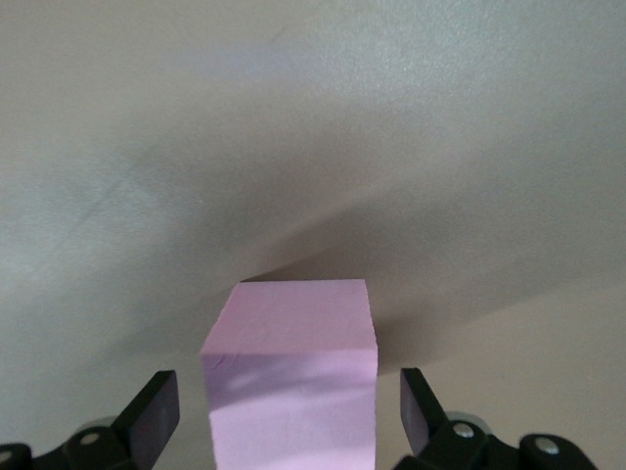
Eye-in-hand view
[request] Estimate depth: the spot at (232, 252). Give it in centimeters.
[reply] About 18.2cm.
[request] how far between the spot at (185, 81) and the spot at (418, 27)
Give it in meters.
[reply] About 0.097m.
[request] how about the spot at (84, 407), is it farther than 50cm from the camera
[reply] No.
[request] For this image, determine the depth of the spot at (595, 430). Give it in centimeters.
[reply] About 20.7cm.
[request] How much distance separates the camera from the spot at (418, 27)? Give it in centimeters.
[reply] About 14.9cm.
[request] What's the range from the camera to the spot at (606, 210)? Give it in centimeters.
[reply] About 16.9cm.
